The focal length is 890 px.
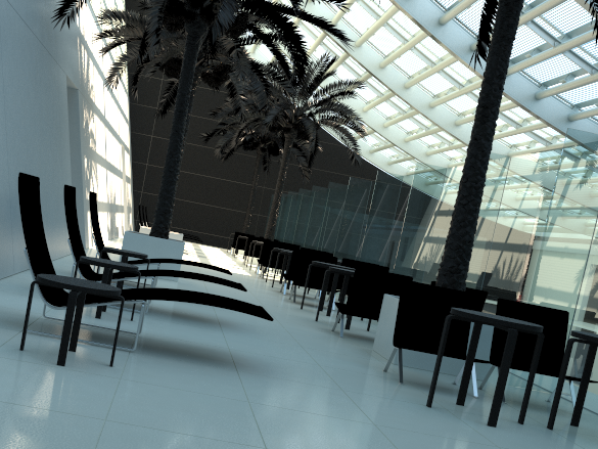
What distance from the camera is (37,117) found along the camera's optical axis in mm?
12799

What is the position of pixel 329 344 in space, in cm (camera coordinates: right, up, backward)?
(34, -131, -977)

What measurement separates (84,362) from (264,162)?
33.0 meters

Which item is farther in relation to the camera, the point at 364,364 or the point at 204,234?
the point at 204,234

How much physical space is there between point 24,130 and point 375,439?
7.98m

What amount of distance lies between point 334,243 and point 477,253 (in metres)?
11.4

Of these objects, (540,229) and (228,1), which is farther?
(228,1)

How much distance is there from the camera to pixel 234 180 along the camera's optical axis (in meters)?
39.7

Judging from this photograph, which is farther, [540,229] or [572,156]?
[540,229]

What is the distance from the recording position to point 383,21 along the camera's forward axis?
24122 millimetres

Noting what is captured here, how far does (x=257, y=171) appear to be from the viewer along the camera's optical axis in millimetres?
36679

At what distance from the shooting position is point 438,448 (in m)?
5.30

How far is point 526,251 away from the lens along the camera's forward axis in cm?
1091

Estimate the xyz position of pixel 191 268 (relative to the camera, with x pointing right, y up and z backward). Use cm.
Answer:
(-232, -95, -1913)

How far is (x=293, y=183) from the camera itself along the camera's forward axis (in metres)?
40.1

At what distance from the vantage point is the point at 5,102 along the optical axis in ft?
34.2

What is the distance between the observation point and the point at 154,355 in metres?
6.59

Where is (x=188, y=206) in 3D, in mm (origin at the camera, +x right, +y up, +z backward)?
(-4889, 800, -39471)

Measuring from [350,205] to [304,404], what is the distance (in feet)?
48.7

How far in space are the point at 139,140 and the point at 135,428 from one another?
3573 cm

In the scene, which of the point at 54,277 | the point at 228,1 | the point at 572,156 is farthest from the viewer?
the point at 228,1

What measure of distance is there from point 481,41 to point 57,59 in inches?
293

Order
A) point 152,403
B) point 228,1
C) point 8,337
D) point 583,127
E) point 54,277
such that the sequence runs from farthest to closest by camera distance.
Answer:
1. point 583,127
2. point 228,1
3. point 8,337
4. point 54,277
5. point 152,403
